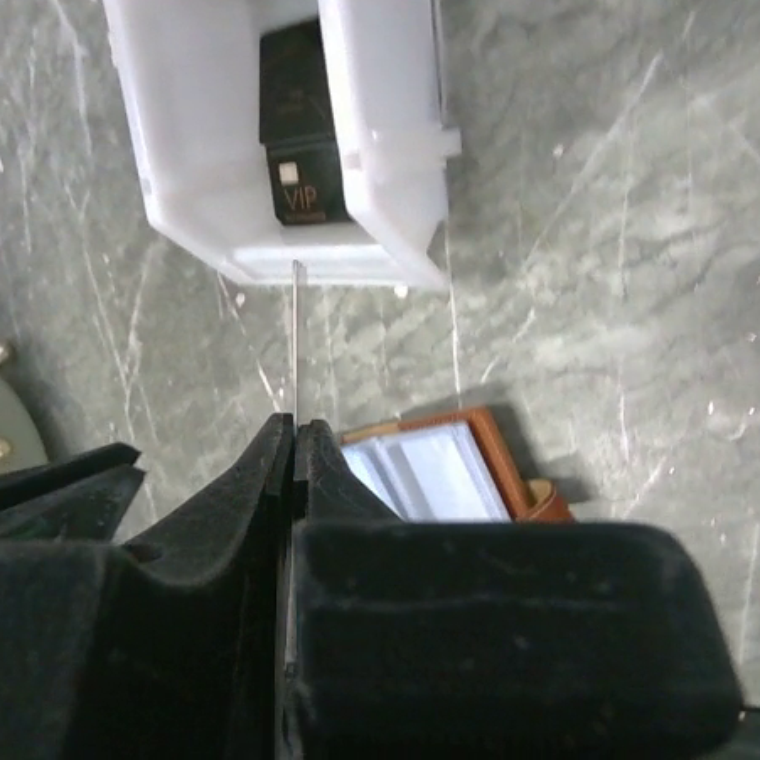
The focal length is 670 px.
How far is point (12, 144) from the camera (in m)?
0.489
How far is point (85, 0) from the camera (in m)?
0.393
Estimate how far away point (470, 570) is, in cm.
3.2
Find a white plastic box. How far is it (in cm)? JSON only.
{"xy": [184, 39], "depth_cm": 29.2}
